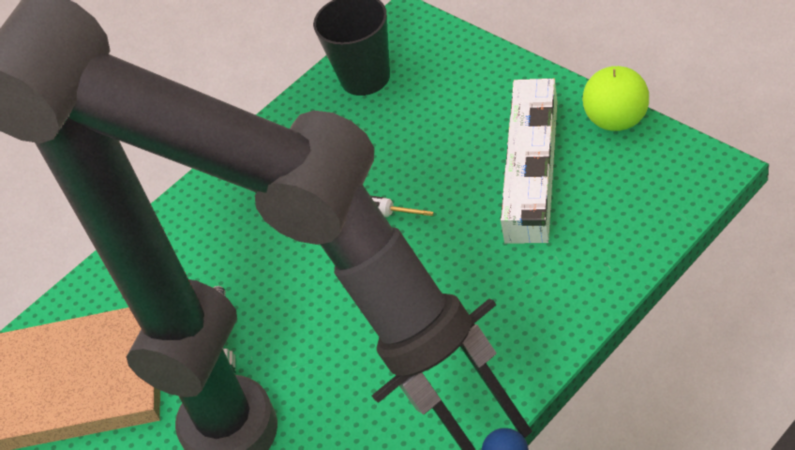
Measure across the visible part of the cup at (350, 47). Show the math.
Physical span ≈ 7.4 cm
Endpoints: (324, 49), (388, 45)
Span in the image = sqrt((388 - 324)^2 + (49 - 45)^2) = 64 px
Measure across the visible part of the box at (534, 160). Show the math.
Physical span ≈ 4.8 cm
Endpoints: (506, 159), (552, 162)
Span in the image = sqrt((552 - 506)^2 + (162 - 159)^2) = 46 px
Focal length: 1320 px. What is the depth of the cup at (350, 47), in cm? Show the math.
Distance = focal length * physical span / span in the image = 1320 * 7.4 / 64 = 152.6 cm
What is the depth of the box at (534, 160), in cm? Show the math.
Distance = focal length * physical span / span in the image = 1320 * 4.8 / 46 = 137.7 cm
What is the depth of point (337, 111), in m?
1.53
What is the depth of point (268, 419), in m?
1.23
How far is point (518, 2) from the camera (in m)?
2.74
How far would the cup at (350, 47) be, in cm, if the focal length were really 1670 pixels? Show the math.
Distance = focal length * physical span / span in the image = 1670 * 7.4 / 64 = 193.1 cm
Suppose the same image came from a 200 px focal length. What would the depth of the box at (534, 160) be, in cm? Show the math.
Distance = focal length * physical span / span in the image = 200 * 4.8 / 46 = 20.9 cm
